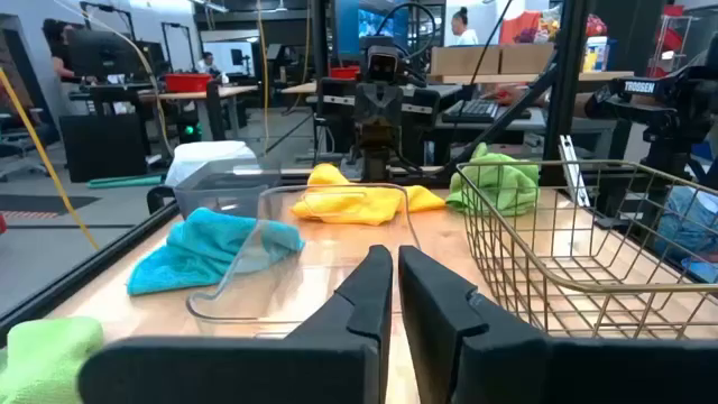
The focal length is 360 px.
far object the spot at (528, 44) vs the spot at (21, 363): spot at (528, 44)
measured depth of the spot at (595, 205) (centimeters): 64.3
depth to the spot at (324, 191) (centimeters): 63.7
the spot at (462, 110) z distance from camera (centimeters): 118.0
farther one between the spot at (453, 187) and the spot at (73, 85): spot at (73, 85)
the spot at (453, 187) / the spot at (324, 191) distance (centimeters): 24.1
